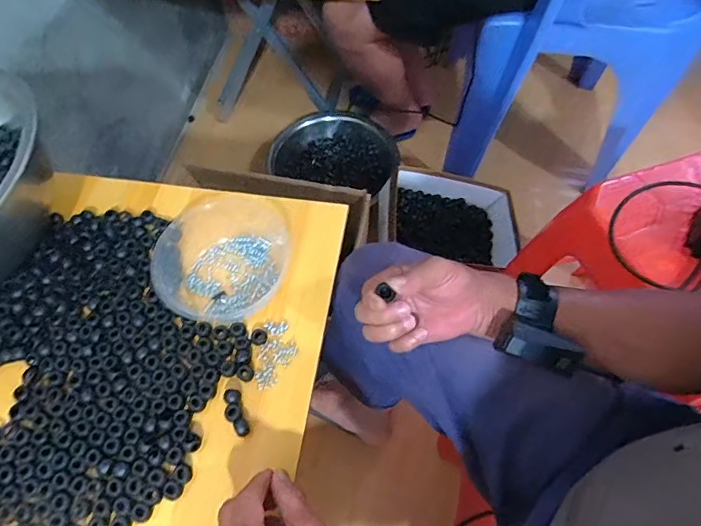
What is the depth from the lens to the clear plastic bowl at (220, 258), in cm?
49.7
